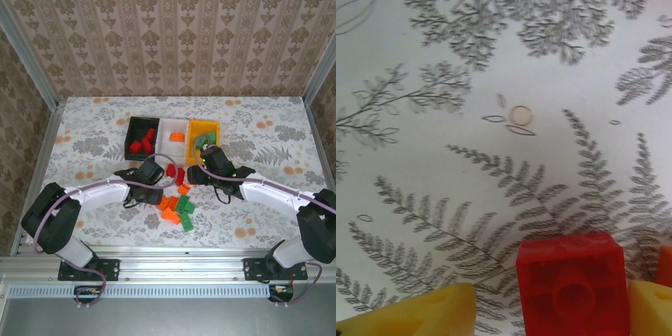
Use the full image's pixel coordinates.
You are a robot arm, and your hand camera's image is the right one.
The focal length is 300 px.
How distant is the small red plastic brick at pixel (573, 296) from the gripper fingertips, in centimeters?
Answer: Roughly 0.8 cm.
